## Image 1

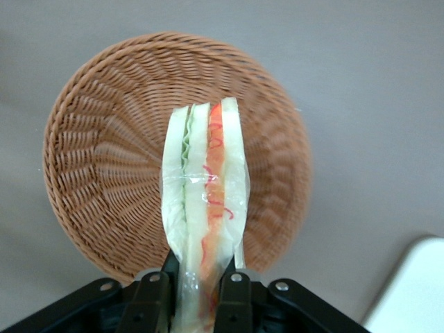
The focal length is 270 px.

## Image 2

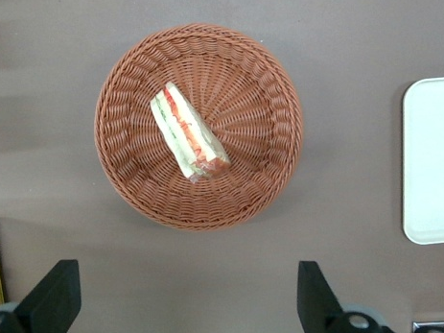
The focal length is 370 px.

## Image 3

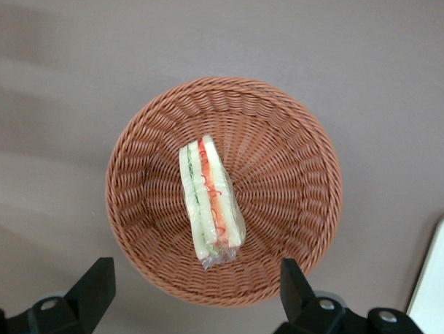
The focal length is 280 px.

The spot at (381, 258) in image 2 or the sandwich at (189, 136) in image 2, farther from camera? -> The spot at (381, 258) in image 2.
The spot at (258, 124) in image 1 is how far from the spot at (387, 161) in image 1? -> 16.6 centimeters.
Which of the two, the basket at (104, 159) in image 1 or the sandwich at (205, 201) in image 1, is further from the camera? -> The basket.
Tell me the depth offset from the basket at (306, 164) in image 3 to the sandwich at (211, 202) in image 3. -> -6.8 centimeters.
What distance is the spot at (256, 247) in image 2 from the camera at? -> 62.3 centimeters.
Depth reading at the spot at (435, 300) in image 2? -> 64.4 centimeters.
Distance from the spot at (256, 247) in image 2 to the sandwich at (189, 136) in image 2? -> 24.7 centimeters.
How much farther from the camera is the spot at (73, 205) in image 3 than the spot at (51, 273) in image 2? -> 27.7 centimeters.
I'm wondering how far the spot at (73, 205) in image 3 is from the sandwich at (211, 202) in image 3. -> 23.5 centimeters.
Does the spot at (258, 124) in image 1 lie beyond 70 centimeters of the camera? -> No.
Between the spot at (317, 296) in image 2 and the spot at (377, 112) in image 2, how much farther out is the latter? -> 44.8 centimeters.
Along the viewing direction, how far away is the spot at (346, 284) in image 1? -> 36.5 centimeters.
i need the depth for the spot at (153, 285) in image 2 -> 64.0 centimeters.
